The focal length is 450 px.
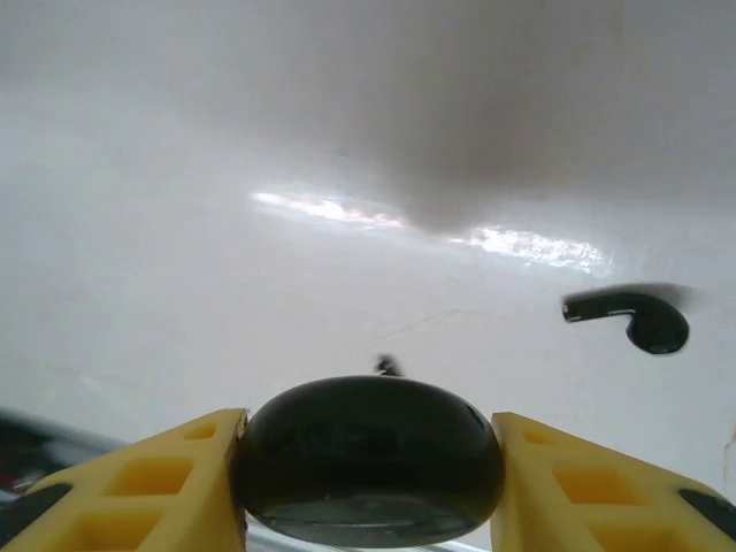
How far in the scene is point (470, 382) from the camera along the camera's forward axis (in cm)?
17.0

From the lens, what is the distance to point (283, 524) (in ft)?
0.265

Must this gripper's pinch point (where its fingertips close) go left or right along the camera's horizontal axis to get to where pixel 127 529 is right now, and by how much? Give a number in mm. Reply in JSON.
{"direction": "left", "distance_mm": 32}

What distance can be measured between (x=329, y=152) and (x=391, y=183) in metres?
0.021

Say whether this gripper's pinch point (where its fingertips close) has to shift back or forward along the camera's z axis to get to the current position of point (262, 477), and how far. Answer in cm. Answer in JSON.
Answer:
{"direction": "back", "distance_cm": 2.0}

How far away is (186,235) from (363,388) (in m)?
0.110

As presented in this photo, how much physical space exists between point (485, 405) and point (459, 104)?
0.113 metres

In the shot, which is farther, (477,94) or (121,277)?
(121,277)

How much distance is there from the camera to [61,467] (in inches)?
11.71

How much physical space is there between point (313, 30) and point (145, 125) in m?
0.065

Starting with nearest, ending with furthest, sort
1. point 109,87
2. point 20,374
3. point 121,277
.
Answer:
point 109,87
point 121,277
point 20,374

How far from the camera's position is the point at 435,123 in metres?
0.123

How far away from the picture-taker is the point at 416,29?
0.111m

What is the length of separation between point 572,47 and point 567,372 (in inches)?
4.09

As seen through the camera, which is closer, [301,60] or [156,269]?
[301,60]

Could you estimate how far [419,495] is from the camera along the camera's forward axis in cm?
7.3

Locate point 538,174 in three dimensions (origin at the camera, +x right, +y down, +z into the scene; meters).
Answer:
(0.048, -0.028, 0.123)

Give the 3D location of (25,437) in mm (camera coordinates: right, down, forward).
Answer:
(-215, 104, 283)

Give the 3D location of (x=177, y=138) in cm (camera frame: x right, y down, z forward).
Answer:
(-6.0, -4.4, 14.4)

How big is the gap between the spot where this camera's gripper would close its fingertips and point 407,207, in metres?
0.071

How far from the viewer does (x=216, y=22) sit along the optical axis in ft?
0.400

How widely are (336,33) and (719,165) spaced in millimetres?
103

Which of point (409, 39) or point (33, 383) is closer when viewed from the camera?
point (409, 39)

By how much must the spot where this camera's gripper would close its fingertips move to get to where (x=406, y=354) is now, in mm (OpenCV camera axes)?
(14, -4, 77)

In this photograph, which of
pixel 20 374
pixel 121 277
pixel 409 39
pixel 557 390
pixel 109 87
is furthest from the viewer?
pixel 20 374

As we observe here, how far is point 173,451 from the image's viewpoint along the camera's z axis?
73 millimetres

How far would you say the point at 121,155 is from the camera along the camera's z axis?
152mm
